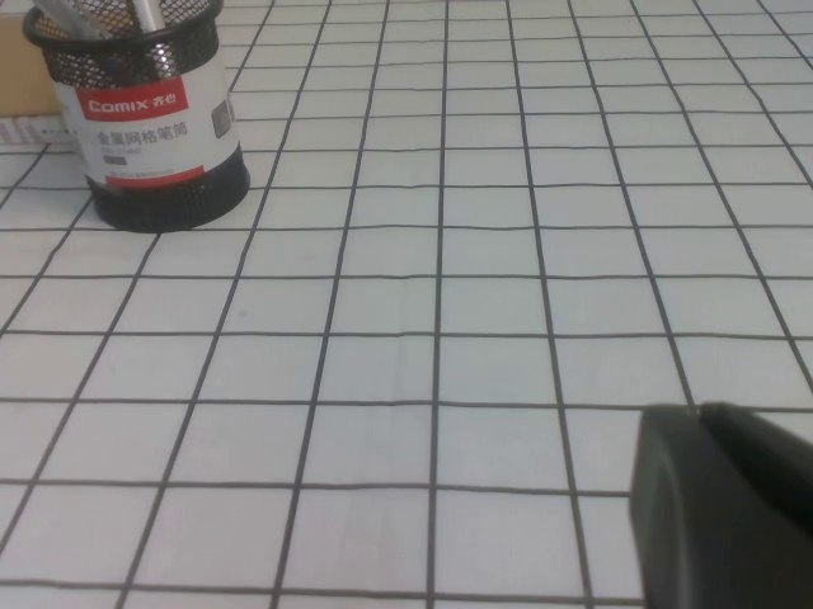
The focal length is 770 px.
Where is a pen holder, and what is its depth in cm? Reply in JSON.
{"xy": [150, 121], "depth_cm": 35.7}
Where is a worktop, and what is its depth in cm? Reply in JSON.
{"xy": [508, 317], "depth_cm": 33.3}
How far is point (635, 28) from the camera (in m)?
0.56
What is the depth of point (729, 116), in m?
0.46
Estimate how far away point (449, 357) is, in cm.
31.7
